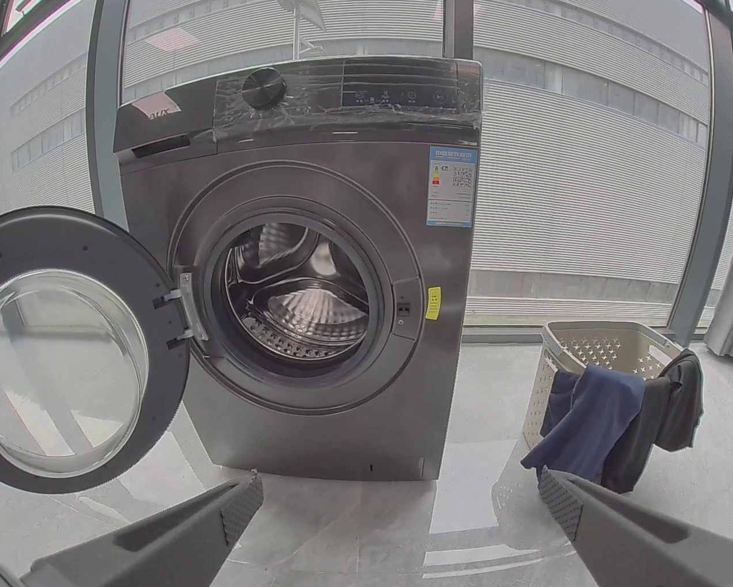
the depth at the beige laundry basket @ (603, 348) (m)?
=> 0.692 m.
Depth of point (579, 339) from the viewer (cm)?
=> It's about 68.7 cm away.
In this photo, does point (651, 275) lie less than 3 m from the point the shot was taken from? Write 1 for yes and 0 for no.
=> 1
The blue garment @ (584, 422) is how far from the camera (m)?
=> The depth is 0.453 m.
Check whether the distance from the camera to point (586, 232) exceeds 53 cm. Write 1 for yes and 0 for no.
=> 1
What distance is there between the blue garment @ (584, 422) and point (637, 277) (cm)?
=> Straight line: 126.9 cm.
